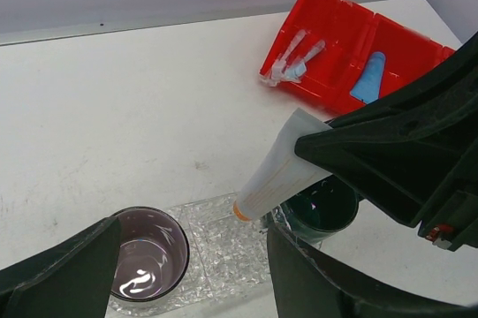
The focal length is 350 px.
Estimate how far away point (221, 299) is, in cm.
39.9
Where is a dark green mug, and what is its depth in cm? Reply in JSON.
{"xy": [324, 208], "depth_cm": 43.8}
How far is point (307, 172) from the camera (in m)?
0.232
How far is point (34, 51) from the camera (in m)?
0.495
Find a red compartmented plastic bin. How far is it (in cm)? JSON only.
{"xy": [353, 32], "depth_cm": 56.9}
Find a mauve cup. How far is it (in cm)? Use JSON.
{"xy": [154, 259], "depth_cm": 39.1}
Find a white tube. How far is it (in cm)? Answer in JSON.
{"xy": [283, 175], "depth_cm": 24.6}
